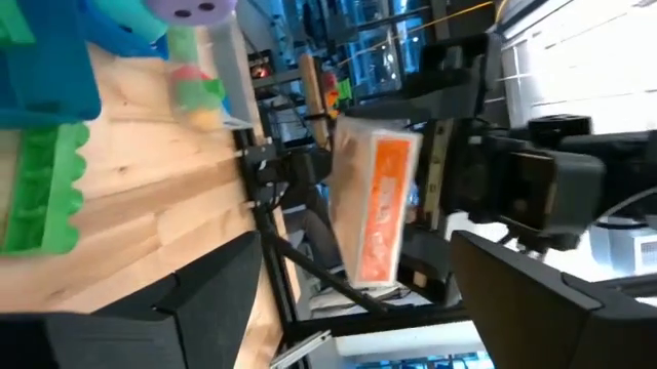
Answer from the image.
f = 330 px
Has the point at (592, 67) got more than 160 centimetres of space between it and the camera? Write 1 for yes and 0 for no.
1
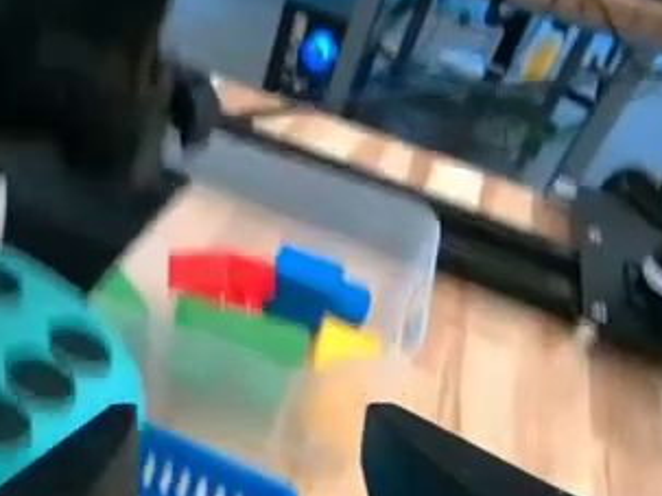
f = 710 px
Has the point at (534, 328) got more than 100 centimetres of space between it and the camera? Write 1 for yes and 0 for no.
0
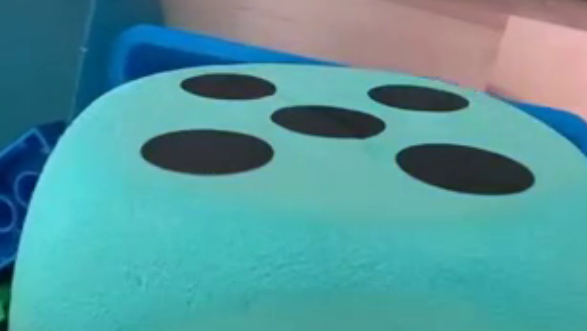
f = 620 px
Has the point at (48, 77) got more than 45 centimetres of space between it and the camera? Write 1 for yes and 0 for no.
0
